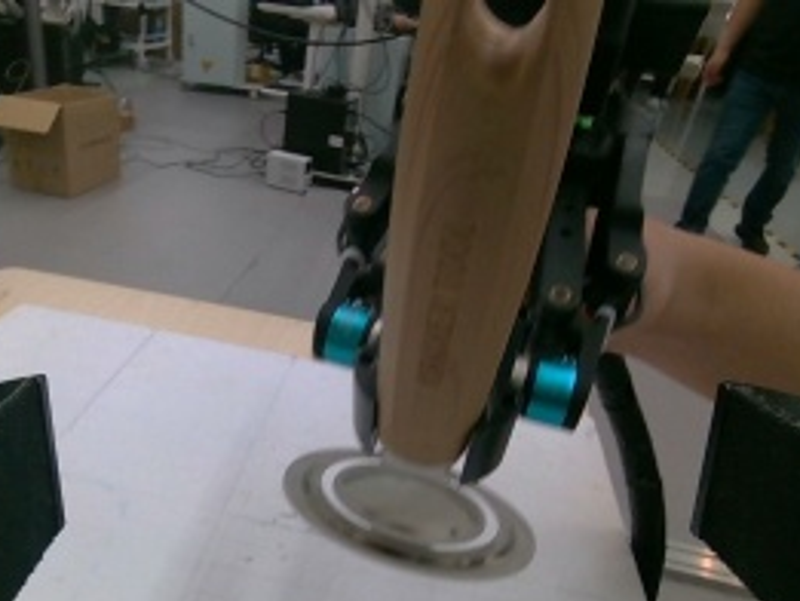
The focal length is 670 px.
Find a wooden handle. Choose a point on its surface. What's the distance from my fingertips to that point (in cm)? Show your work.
Where the fingertips would meet: at (366, 412), depth ≈ 11.4 cm
Wooden handle: at (498, 84), depth ≈ 8.6 cm
Ahead = object depth - fingertip depth = 8.6 - 11.4 = -2.8 cm
Right of the fingertips ≈ 1.5 cm
Down from the fingertips ≈ -4.4 cm
Distance = √(ahead² + right² + down²) = √((-2.8)² + 1.5² + (-4.4)²) = 5.4 cm
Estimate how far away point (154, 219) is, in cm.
256.3
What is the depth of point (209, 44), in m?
4.28
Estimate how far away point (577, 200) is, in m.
0.19
